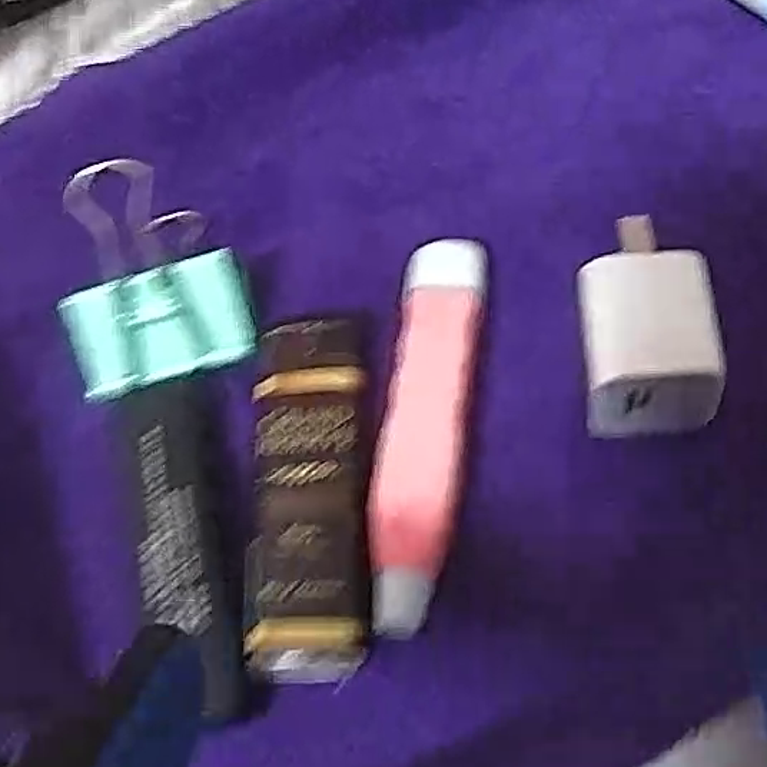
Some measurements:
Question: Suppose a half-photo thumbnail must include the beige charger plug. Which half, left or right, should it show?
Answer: right

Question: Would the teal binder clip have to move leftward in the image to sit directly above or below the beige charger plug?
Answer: no

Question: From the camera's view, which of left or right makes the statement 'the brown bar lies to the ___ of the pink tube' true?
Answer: left

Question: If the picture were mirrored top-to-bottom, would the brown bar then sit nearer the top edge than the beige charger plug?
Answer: yes

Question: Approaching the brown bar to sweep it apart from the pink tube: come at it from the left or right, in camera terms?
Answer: right

